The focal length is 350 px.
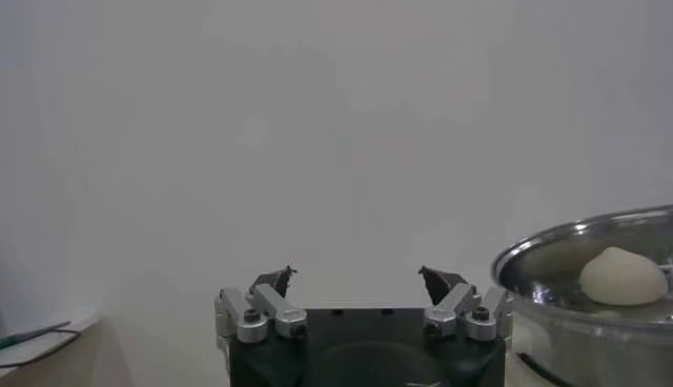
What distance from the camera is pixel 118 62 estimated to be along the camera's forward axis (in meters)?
0.58

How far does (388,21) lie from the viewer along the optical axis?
0.57 m

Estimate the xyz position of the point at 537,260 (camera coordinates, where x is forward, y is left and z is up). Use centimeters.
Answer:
(43.7, -25.4, -8.3)

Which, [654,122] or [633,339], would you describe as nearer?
[633,339]

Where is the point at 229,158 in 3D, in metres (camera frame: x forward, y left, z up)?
(0.598, 0.187, 0.064)

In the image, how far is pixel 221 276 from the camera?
62.5 centimetres

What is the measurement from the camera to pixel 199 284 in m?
0.63

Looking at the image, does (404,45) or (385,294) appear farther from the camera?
(385,294)

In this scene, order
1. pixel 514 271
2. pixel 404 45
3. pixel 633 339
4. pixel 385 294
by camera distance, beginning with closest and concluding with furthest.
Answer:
pixel 633 339 → pixel 514 271 → pixel 404 45 → pixel 385 294

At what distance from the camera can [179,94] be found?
58.5cm

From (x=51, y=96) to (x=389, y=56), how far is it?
0.58 m

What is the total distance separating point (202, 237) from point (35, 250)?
30.2cm

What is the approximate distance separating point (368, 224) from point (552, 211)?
32.8 cm

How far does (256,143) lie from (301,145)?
7.8cm

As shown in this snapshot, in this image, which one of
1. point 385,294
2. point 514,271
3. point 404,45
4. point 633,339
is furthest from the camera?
point 385,294

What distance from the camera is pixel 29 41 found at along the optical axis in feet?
1.88

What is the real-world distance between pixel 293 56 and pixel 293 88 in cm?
5.3

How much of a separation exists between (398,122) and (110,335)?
65.1 cm

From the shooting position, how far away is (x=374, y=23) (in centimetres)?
56.9

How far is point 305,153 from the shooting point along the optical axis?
597 millimetres

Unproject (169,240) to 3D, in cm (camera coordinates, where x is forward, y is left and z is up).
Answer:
(61.6, 30.1, -8.1)

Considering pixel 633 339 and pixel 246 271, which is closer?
pixel 633 339

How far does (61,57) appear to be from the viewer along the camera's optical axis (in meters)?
0.58
